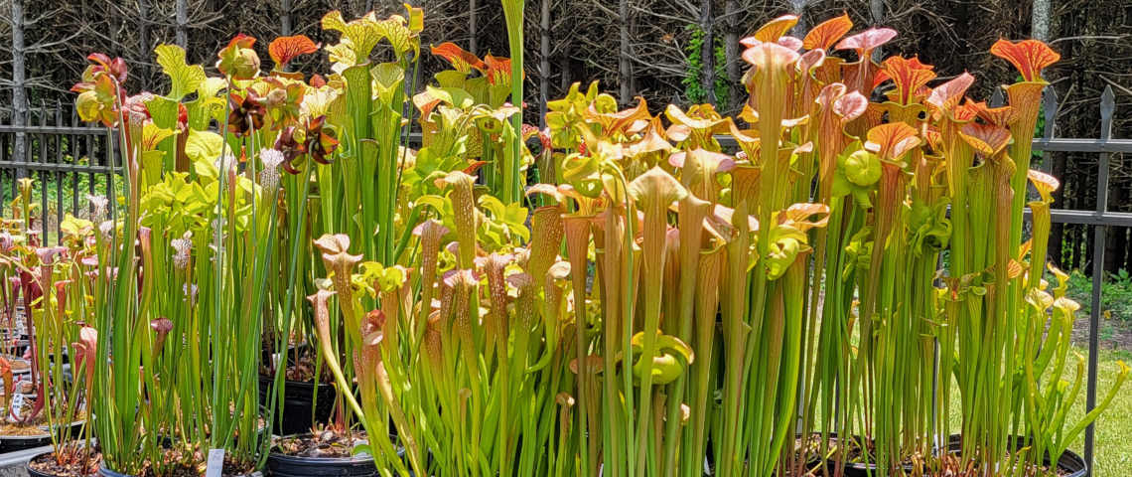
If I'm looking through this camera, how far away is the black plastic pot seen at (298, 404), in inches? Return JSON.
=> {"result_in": 126.5}
